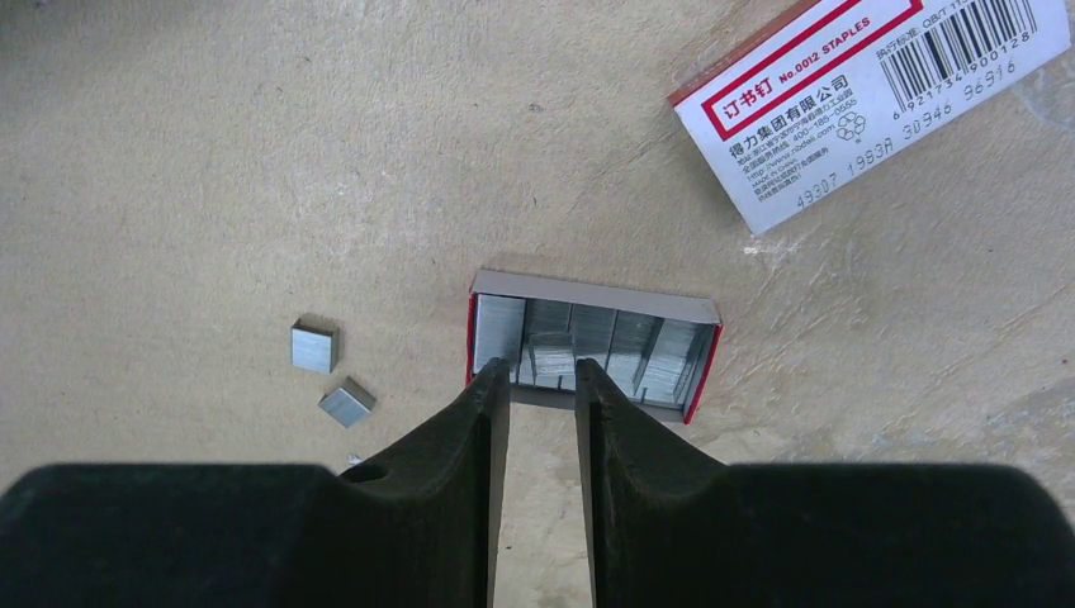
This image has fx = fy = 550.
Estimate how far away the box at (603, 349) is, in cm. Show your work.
True size ≈ 6.7 cm
Opposite edges: (468, 332), (711, 364)
Size in the image = √((711 - 468)² + (364 - 332)²) = 245 px
Depth = focal length × true size / size in the image = 550 × 6.7 / 245 = 15.0 cm
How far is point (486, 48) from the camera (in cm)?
12.7
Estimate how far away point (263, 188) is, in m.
0.148
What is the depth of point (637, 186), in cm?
14.1
